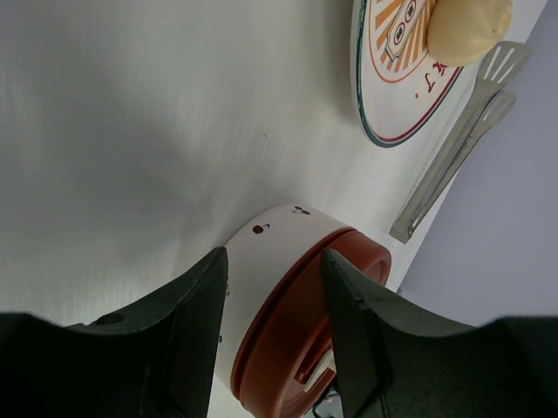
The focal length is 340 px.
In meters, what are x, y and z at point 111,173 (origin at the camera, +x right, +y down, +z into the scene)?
(-0.056, -0.013, 0.111)

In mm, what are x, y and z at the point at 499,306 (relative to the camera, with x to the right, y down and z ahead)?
(459, 199, 706)

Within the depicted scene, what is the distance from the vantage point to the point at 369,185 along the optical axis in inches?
11.91

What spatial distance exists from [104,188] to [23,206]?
23 millimetres

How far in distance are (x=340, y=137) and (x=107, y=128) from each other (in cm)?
15.0

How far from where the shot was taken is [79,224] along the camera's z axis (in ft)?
0.37

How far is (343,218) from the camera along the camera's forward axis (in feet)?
0.96

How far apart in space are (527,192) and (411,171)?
1.375 ft

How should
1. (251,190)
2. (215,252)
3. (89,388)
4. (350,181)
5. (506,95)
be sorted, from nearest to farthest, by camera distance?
(89,388) < (215,252) < (251,190) < (350,181) < (506,95)

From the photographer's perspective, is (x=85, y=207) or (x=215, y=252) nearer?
(x=85, y=207)

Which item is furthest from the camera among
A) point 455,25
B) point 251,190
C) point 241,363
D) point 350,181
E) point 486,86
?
point 486,86

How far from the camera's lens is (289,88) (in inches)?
6.27

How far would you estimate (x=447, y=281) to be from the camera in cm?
75.9

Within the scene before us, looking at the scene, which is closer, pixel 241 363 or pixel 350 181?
pixel 241 363

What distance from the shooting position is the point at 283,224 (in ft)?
0.58

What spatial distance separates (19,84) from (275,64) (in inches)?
3.70

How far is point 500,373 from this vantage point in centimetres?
3.7

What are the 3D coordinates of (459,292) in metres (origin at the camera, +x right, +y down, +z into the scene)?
(0.397, 0.177, 0.746)

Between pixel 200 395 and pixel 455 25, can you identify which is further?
pixel 455 25

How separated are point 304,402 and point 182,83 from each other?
17.9 centimetres

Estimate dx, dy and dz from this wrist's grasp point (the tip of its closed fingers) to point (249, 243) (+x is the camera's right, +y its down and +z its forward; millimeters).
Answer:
(-13, -4, 23)

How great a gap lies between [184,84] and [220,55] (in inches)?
0.70

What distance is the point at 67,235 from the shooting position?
0.11 m

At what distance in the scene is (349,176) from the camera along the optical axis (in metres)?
0.26

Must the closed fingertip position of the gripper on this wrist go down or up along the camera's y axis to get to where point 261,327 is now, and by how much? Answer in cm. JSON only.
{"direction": "down", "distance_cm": 3.2}

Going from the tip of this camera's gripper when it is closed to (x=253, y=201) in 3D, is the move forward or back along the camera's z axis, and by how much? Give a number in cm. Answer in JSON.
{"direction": "forward", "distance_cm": 3.1}

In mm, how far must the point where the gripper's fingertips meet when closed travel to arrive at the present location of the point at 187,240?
42
